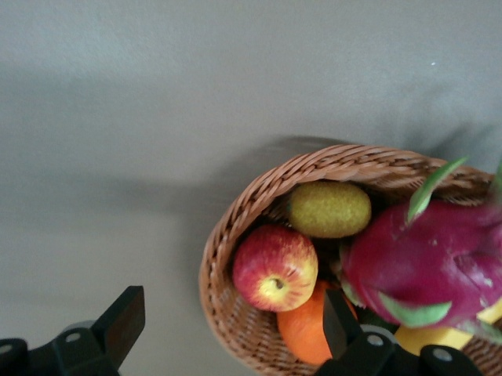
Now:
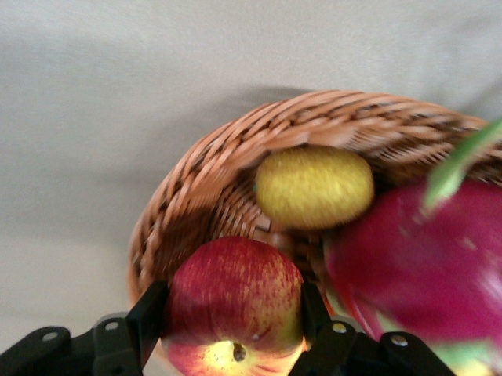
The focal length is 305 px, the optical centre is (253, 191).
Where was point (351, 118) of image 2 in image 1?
[355, 162]
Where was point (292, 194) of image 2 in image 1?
[319, 214]
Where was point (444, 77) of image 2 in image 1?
[421, 125]
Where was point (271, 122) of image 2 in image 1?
[302, 167]
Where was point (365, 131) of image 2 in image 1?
[365, 169]
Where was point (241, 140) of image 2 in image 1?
[283, 179]
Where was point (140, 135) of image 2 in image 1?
[201, 173]
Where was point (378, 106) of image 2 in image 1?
[373, 154]
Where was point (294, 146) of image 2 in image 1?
[316, 180]
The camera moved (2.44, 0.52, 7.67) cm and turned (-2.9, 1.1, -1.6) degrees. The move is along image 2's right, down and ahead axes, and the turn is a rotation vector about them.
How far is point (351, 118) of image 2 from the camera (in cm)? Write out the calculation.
Match in image 1: (355, 162)
Lens distortion: small
With the camera's turn undone = (355, 162) rotated by (2.9, -1.1, 1.6) degrees = (350, 149)
Shift in y = 149 - 118 = 31 px
Pixels from centre = 149 - 191 = -42 px
Depth = (focal length × move down - pixels from centre × move ahead) / shift = (305 × 0.52 - (-42) × 7.67) / 31 = (158.6 - (-322.14)) / 31 = 480.74 / 31 = 15.5 cm
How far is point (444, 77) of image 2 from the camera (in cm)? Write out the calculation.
Match in image 1: (421, 125)
Lens distortion: small
With the camera's turn undone = (421, 125) rotated by (2.9, -1.1, 1.6) degrees = (417, 114)
Shift in y = 114 - 77 = 37 px
Pixels from centre = 114 - 191 = -77 px
Depth = (focal length × move down - pixels from centre × move ahead) / shift = (305 × 0.52 - (-77) × 7.67) / 37 = (158.6 - (-590.59)) / 37 = 749.19 / 37 = 20.2 cm
